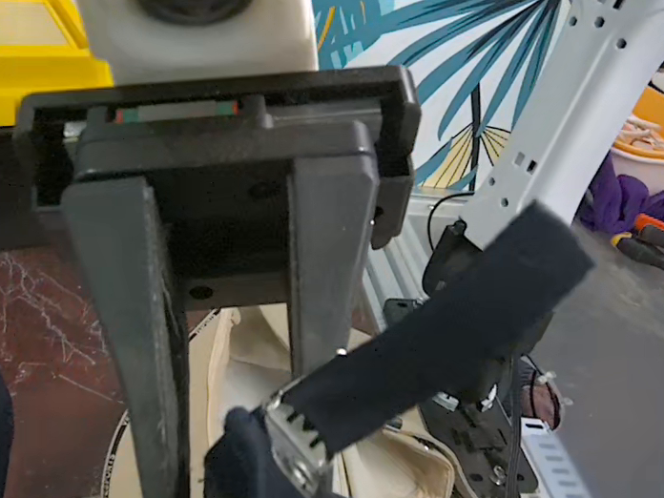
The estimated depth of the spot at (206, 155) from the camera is 14.7 centimeters.
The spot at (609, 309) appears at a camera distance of 74.6 centimeters.
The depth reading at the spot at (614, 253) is 84.6 centimeters.
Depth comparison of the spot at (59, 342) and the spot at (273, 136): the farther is the spot at (59, 342).
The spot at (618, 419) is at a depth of 61.2 centimeters.
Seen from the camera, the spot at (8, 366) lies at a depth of 46.7 centimeters.
